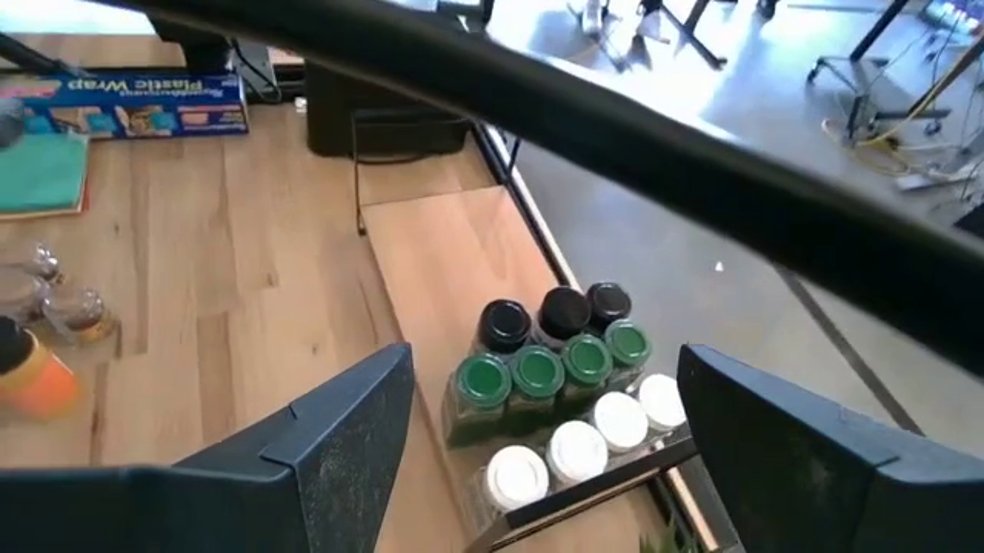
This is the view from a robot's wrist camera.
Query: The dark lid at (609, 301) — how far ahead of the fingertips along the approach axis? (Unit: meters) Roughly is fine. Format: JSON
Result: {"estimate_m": 0.32}
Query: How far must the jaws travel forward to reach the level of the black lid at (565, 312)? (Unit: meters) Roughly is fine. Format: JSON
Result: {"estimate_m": 0.30}
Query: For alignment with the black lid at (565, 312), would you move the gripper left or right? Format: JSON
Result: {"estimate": "right"}
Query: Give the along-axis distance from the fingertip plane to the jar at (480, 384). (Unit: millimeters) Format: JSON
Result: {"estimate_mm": 235}
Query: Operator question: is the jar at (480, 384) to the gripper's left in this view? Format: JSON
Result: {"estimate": true}
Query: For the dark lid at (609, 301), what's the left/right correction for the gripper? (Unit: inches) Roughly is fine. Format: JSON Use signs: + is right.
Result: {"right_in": 3}
